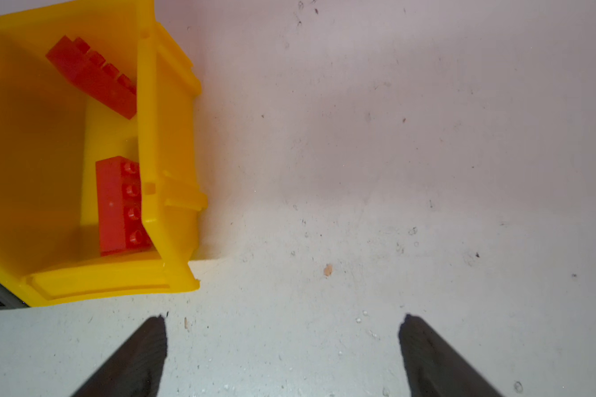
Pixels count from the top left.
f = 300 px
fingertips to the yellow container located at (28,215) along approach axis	11 centimetres
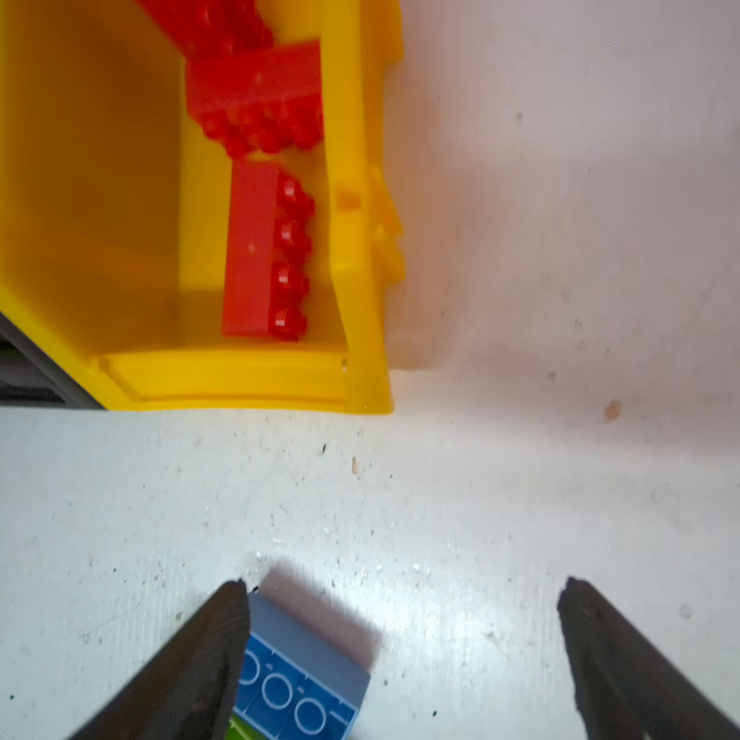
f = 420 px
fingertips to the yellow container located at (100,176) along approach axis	11 centimetres
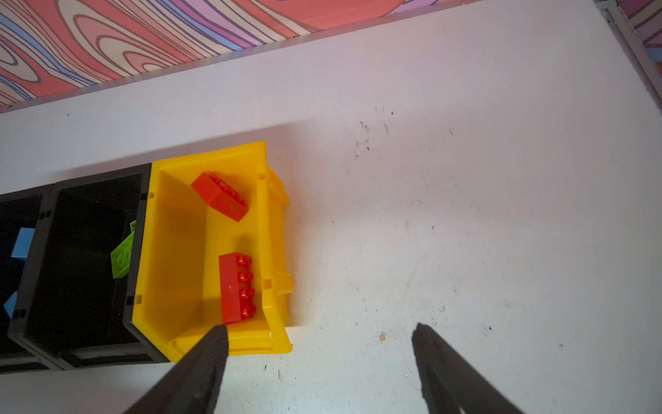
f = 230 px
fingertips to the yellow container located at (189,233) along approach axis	16 centimetres
